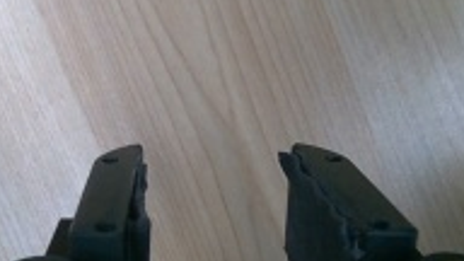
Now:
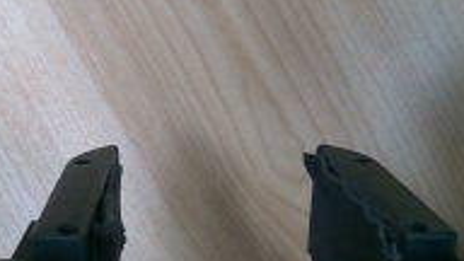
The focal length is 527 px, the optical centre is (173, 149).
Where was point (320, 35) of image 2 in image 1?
hidden
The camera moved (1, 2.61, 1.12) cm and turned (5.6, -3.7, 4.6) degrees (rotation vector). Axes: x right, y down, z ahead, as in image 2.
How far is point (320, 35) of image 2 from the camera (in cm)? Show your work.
Same point in image 1: hidden, so can't triangulate
Estimated depth ≈ 13.9 cm
